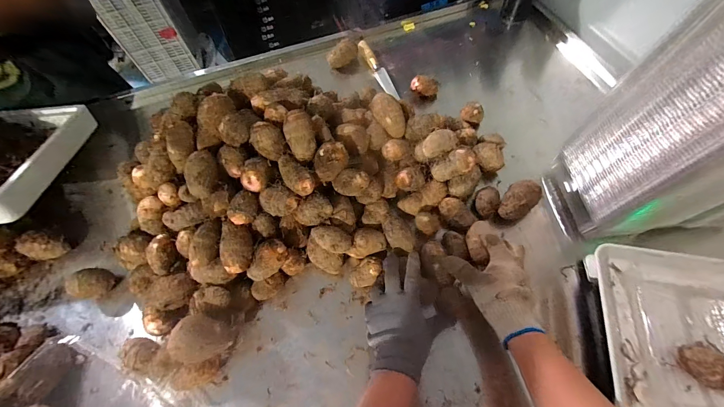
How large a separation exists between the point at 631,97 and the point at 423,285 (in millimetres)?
371

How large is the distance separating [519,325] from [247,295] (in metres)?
0.387

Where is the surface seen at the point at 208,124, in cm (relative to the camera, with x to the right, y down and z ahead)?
(-23.3, -12.0, 47.0)

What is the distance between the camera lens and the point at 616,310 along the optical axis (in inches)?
15.35

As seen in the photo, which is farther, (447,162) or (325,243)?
(447,162)

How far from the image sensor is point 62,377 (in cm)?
45.2

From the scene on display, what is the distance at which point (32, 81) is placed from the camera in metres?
0.638

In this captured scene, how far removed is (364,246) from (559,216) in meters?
0.365

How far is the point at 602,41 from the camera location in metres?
0.691

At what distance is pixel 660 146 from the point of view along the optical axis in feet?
1.220

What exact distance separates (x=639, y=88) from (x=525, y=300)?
0.995 feet

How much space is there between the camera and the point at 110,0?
1430 millimetres

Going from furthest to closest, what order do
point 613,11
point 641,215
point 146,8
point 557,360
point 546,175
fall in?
point 146,8 > point 613,11 > point 546,175 > point 641,215 > point 557,360

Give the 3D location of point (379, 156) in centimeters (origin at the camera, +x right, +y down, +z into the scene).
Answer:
(3.1, -8.4, 55.7)

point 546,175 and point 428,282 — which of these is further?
point 546,175

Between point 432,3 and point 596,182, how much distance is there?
2.181 ft

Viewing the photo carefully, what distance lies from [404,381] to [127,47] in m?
2.060

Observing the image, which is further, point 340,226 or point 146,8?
point 146,8

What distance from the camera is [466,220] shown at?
515 millimetres

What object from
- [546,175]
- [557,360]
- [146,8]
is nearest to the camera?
[557,360]

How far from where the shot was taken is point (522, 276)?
0.424 m

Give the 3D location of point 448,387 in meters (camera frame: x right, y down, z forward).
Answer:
(0.121, 0.256, 0.430)

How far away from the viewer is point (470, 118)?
0.631 meters
